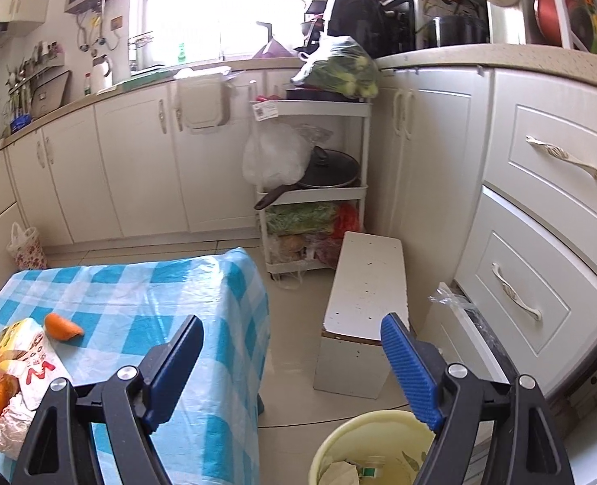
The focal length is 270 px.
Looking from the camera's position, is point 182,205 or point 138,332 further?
point 182,205

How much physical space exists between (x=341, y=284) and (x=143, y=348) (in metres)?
0.432

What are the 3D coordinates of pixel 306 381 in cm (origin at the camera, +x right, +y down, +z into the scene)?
(2.2, 36.7, 63.7)

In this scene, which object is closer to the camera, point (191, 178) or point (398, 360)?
point (398, 360)

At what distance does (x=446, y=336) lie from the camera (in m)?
0.468

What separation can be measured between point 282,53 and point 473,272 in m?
1.290

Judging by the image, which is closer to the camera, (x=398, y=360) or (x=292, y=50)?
(x=398, y=360)

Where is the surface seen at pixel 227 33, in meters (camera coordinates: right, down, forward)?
(-0.385, -1.175, 1.118)

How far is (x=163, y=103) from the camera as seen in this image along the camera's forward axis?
2.710 feet

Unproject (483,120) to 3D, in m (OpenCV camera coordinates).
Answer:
(0.333, -0.221, 0.356)

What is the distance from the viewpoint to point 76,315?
0.255m

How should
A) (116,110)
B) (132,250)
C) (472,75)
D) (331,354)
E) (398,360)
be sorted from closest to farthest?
(398,360) < (472,75) < (331,354) < (116,110) < (132,250)

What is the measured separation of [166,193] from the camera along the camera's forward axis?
3.357 feet

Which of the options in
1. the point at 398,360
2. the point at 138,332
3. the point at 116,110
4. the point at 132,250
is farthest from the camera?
the point at 132,250

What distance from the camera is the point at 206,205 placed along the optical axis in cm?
107.1

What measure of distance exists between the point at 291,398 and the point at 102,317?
50.7 centimetres

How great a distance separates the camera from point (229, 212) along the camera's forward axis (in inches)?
43.13

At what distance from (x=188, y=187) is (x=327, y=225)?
58.6 cm

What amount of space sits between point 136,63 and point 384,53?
143.6 cm

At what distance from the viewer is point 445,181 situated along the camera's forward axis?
518 millimetres

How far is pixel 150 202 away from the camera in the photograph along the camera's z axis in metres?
1.036

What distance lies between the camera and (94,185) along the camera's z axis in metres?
0.945

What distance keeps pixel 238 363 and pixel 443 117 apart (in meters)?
0.606
